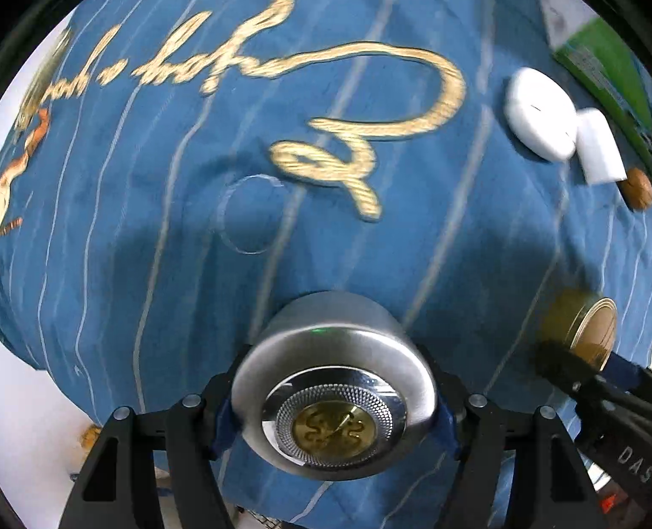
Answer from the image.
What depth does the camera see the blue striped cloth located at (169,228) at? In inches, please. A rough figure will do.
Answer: 4
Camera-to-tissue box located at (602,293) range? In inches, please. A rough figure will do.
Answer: tissue box not found
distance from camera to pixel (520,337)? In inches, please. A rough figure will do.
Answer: 4
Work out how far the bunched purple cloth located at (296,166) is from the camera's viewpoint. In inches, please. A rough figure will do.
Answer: not in frame
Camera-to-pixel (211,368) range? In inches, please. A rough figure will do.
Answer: 4
